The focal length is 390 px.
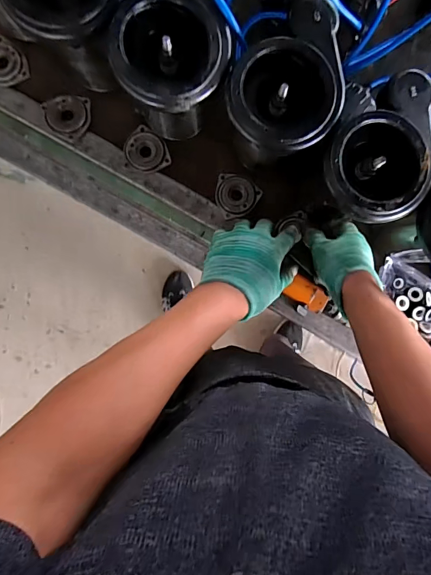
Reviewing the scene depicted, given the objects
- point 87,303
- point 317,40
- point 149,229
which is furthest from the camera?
point 87,303

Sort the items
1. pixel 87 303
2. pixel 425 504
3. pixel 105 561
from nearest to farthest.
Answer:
pixel 105 561, pixel 425 504, pixel 87 303

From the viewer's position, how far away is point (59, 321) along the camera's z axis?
4.460 feet

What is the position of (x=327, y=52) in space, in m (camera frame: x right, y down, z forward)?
(0.122, -0.256, 0.396)

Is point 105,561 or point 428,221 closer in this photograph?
point 105,561

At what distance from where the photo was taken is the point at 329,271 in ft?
1.525

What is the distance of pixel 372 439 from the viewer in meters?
0.296

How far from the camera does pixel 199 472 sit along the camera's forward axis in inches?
10.18

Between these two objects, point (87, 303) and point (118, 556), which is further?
point (87, 303)

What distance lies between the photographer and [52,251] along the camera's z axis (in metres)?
1.362

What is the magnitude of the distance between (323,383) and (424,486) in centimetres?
22.4

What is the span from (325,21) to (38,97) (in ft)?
1.330

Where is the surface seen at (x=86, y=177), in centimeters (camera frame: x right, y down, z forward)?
(-18.4, -16.2, 57.2)

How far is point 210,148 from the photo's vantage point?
56.1 centimetres

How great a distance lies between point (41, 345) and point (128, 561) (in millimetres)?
1274

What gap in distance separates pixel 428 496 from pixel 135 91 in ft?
1.395

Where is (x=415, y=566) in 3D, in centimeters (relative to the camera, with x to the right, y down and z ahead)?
(10.0, 13.8, 19.6)

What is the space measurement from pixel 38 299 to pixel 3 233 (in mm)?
249

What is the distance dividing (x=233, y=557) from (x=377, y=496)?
9.5 cm

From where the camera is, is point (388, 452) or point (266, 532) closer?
point (266, 532)

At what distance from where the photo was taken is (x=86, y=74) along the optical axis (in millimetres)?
539

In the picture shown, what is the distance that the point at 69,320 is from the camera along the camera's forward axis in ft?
4.464

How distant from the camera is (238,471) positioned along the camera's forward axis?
0.256 metres
